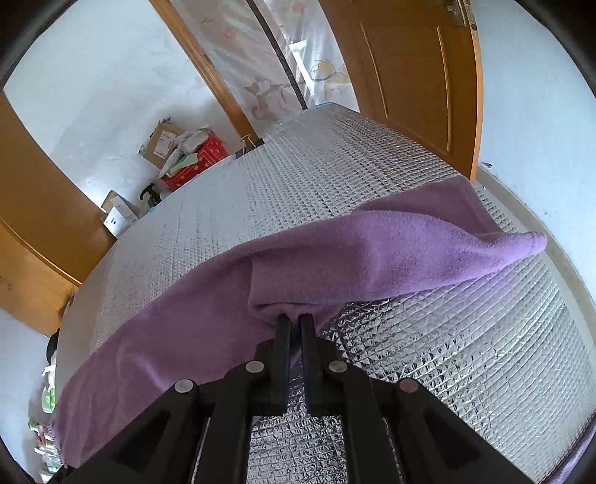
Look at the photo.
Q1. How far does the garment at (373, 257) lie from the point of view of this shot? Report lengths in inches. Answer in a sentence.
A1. It's about 4.7 inches away.

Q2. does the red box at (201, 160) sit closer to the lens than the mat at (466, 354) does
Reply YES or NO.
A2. NO

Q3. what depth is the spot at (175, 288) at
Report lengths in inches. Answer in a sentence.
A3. It's 7.0 inches away.

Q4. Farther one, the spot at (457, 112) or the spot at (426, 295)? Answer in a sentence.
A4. The spot at (457, 112) lies farther out.

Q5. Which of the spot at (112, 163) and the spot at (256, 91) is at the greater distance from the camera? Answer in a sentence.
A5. It's the spot at (256, 91).

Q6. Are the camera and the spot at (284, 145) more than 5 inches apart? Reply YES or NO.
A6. YES

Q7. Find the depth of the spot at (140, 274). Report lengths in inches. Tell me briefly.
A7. Around 10.1 inches.

